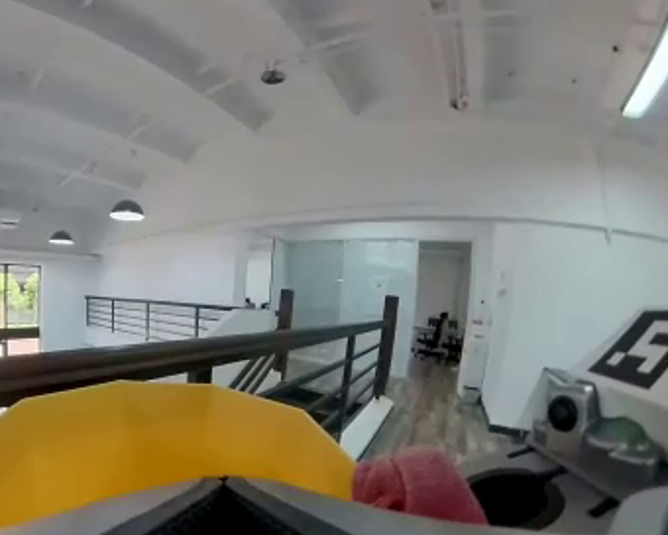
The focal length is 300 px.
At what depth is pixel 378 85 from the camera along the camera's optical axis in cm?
344.5

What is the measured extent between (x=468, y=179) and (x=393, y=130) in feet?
3.37

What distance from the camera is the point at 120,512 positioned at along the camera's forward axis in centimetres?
4.9

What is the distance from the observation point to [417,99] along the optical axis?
11.963 ft

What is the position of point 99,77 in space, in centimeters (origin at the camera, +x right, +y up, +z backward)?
(-216.3, 217.0, -229.3)

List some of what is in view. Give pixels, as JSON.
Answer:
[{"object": "bin", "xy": [140, 441]}]

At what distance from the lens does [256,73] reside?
9.834 ft

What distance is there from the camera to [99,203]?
4445 millimetres

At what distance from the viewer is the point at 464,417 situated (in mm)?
3231

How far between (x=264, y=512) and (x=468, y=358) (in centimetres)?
458.8

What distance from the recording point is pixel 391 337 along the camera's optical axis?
131.16 inches

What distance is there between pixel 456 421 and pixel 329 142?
3571mm

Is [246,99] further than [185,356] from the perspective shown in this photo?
Yes

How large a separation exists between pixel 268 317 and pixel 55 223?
15.582ft

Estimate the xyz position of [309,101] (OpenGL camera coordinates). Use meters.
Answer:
(-0.186, 2.002, -3.563)

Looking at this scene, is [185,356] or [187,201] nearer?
[185,356]

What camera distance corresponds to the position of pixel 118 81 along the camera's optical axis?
246.5 centimetres

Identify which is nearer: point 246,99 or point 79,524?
point 79,524
